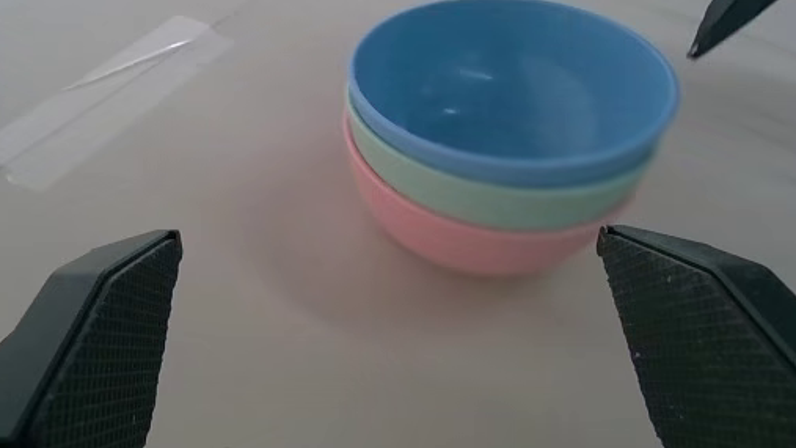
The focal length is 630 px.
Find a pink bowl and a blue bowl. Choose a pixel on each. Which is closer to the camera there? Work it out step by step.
Pink bowl: at (457, 238), depth ≈ 23.1 cm
Blue bowl: at (506, 90), depth ≈ 30.4 cm
Comparison: 23.1 < 30.4
Closer to the camera: pink bowl
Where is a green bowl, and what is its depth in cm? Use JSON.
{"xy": [490, 194], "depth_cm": 21.4}
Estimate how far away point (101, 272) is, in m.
0.077
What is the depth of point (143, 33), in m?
0.419
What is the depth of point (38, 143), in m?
0.337
